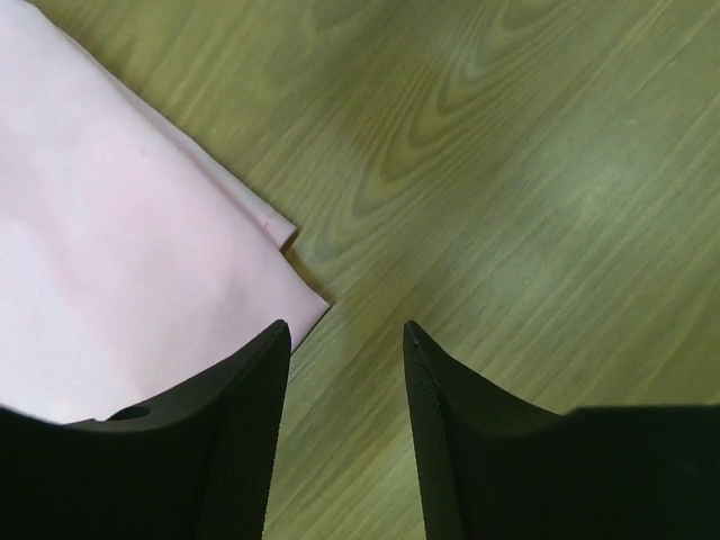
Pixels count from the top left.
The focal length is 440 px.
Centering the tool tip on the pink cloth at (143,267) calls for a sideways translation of 9 cm left.
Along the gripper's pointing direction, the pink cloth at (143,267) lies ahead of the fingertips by 5 cm.
